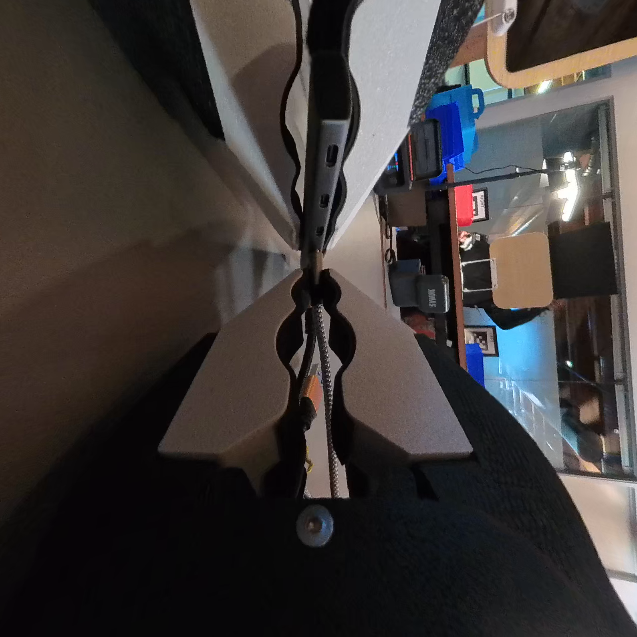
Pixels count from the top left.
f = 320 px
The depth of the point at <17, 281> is 66 mm.
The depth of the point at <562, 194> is 1401 mm.
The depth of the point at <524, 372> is 3508 mm.
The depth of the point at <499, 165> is 3373 mm.
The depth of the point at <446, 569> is 48 mm.
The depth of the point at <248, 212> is 147 mm.
